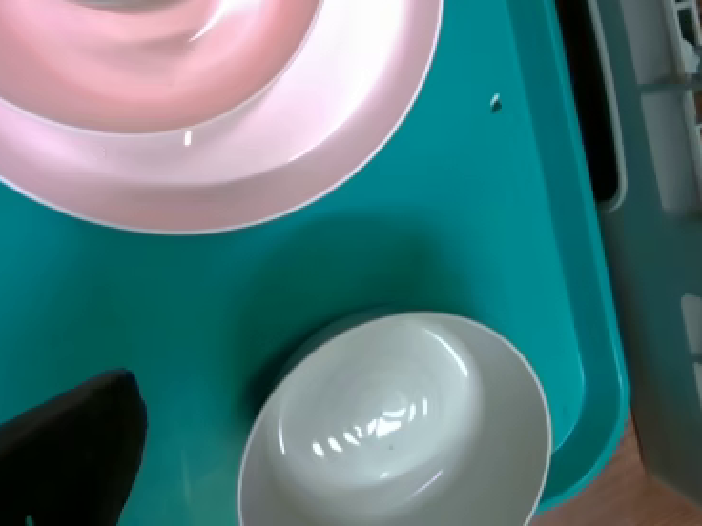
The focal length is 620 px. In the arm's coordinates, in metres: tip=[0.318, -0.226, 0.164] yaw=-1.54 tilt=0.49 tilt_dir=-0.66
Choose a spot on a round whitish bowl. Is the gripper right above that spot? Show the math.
Round whitish bowl: pixel (399, 437)
Where the gripper would land: (306, 234)
Gap right in the picture ≈ 0.039 m
Gap up in the picture ≈ -0.093 m
Picture right, in the arm's axes = (cos(yaw), sin(yaw)) = (cos(-1.54), sin(-1.54)) = (0.031, -1.000)
Picture up, in the arm's axes = (-sin(yaw), cos(yaw)) = (1.000, 0.031)
Move = gap right * picture right + gap up * picture up = 0.039 * (0.031, -1.000) + (-0.093) * (1.000, 0.031) = (-0.092, -0.042) m
New position = tip + move = (0.318, -0.226) + (-0.092, -0.042) = (0.226, -0.268) m
Length of the move = sqrt((-0.092)^2 + (-0.042)^2) = 0.101 m
Lined up (within 0.02 m)? 0.101 >= 0.02, so no
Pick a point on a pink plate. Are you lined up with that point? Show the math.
Pink plate: pixel (218, 176)
Where the gripper would land: (306, 234)
Gap right in the picture ≈ -0.033 m
Gap up in the picture ≈ 0.025 m
Picture right, in the arm's axes = (cos(yaw), sin(yaw)) = (cos(-1.54), sin(-1.54)) = (0.031, -1.000)
Picture up, in the arm's axes = (-sin(yaw), cos(yaw)) = (1.000, 0.031)
Move = gap right * picture right + gap up * picture up = -0.033 * (0.031, -1.000) + 0.025 * (1.000, 0.031) = (0.024, 0.034) m
New position = tip + move = (0.318, -0.226) + (0.024, 0.034) = (0.342, -0.192) m
Length of the move = sqrt(0.024^2 + 0.034^2) = 0.042 m
Lined up (within 0.02 m)? 0.042 >= 0.02, so no
